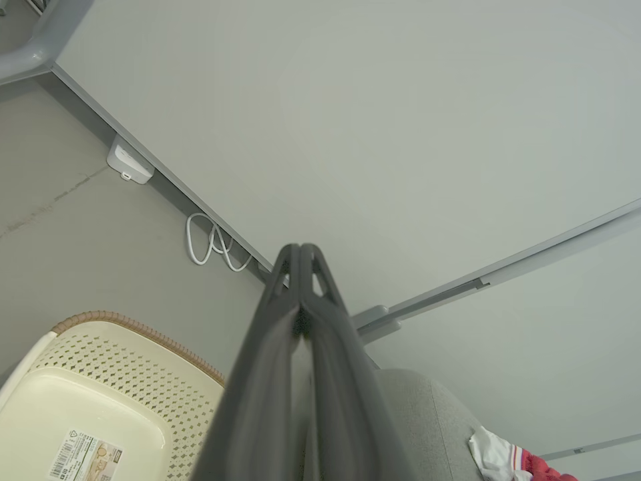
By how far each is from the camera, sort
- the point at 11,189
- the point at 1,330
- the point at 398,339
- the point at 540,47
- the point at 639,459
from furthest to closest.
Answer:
1. the point at 639,459
2. the point at 398,339
3. the point at 540,47
4. the point at 11,189
5. the point at 1,330

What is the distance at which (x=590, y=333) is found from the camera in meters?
0.942

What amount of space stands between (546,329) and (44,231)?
47.61 inches

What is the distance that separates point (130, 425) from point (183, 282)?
0.288 metres

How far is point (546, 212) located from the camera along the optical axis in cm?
72.8

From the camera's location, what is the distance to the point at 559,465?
1322mm

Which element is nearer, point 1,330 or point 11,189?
point 1,330

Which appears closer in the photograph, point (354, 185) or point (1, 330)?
point (1, 330)

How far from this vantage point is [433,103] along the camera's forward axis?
0.598m

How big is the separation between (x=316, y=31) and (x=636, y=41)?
53.8cm

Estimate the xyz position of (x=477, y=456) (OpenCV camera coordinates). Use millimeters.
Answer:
(272, 376, 575)

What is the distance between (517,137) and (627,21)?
23.4 centimetres

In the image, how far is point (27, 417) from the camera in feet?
1.238

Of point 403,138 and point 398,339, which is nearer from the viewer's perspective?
point 403,138

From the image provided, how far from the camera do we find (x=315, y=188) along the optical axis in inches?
28.13

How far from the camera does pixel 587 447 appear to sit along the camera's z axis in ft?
4.378

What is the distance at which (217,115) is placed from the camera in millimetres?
624

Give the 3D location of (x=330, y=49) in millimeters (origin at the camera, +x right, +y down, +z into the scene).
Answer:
(17, -329, 550)

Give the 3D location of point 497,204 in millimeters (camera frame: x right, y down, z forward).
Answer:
(387, -80, 720)

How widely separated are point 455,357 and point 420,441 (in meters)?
0.557

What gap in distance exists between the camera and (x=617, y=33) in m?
0.517

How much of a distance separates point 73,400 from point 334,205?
566mm

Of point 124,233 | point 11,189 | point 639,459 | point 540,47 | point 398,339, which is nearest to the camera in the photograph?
point 11,189
